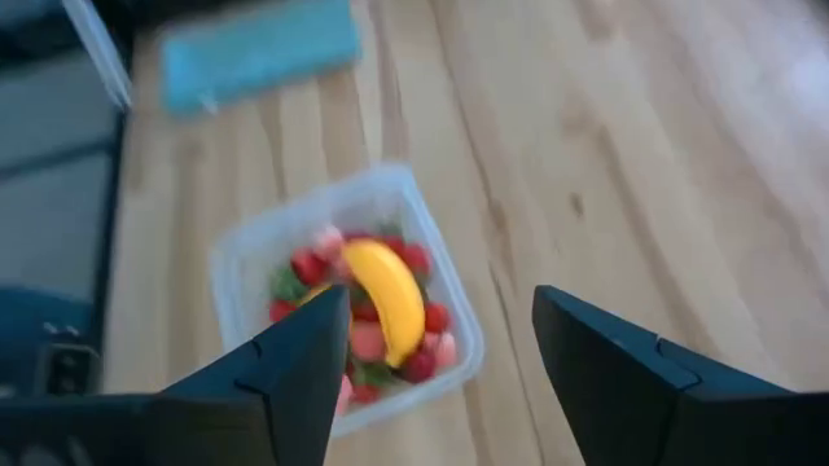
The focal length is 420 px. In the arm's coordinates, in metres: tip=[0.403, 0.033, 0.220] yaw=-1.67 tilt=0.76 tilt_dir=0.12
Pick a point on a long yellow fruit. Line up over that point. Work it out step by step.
Long yellow fruit: at (381, 272)
Spot straight below the gripper: (487, 367)
Gap right in the image ≈ -0.070 m
Gap up in the image ≈ 0.062 m
Image right, in the arm's axes = (cos(yaw), sin(yaw)) = (cos(-1.67), sin(-1.67)) = (-0.099, -0.995)
Image up, in the arm's axes = (-sin(yaw), cos(yaw)) = (0.995, -0.099)
Move = gap right * image right + gap up * image up = -0.070 * (-0.099, -0.995) + 0.062 * (0.995, -0.099) = (0.069, 0.064) m
Target = tip + move = (0.403, 0.033) + (0.069, 0.064) = (0.472, 0.097) m
Length of the move = sqrt(0.069^2 + 0.064^2) = 0.094 m
Lined up already (within 0.02 m)? 0.094 >= 0.02, so no
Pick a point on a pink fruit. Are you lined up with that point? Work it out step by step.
Pink fruit: at (367, 332)
Spot straight below the gripper: (487, 367)
Gap right in the image ≈ -0.086 m
Gap up in the image ≈ 0.025 m
Image right, in the arm's axes = (cos(yaw), sin(yaw)) = (cos(-1.67), sin(-1.67)) = (-0.099, -0.995)
Image up, in the arm's axes = (-sin(yaw), cos(yaw)) = (0.995, -0.099)
Move = gap right * image right + gap up * image up = -0.086 * (-0.099, -0.995) + 0.025 * (0.995, -0.099) = (0.033, 0.083) m
Target = tip + move = (0.403, 0.033) + (0.033, 0.083) = (0.436, 0.116) m
Length of the move = sqrt(0.033^2 + 0.083^2) = 0.089 m
Lined up (within 0.02 m)? 0.089 >= 0.02, so no
